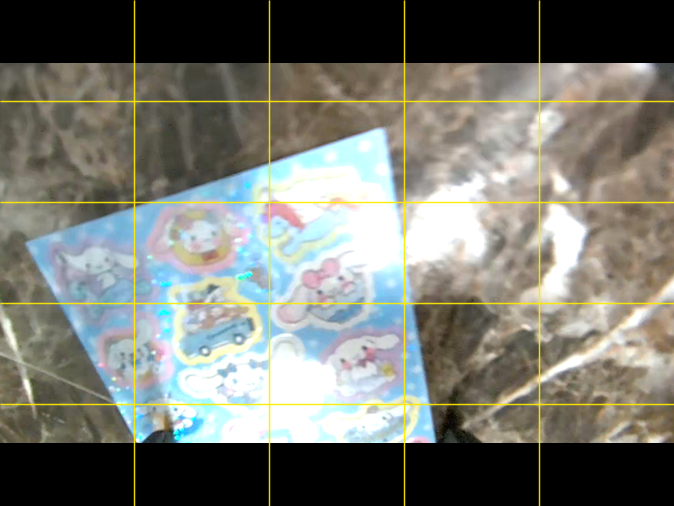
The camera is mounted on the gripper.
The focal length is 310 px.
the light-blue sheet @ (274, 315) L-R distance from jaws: left 0.8 cm
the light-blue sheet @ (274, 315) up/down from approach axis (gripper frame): up 4.1 cm
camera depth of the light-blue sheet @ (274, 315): 7.9 cm
